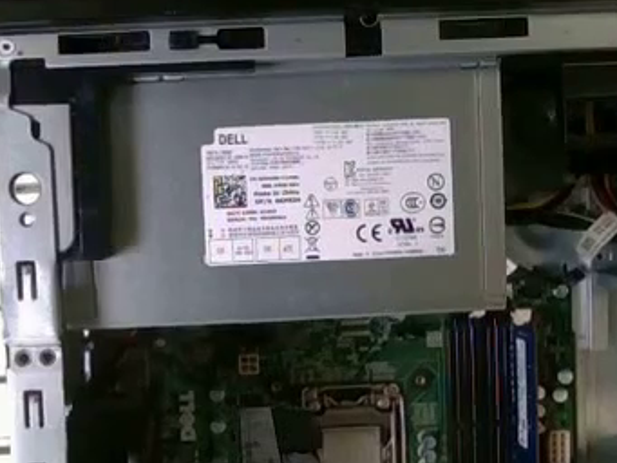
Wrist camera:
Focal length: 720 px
- Distance from point (456, 116) to point (520, 411)?
A: 0.114 m
B: 0.193 m
C: 0.068 m
- B
- depth of point (172, 18)
A: 0.407 m
B: 0.052 m
C: 0.104 m
D: 0.205 m
- D
- please estimate depth for point (578, 190)
A: 0.385 m
B: 0.734 m
- A
- How far does point (456, 116) lie from the point of view of this shot?
A: 0.230 m
B: 0.098 m
C: 0.351 m
D: 0.150 m
- A
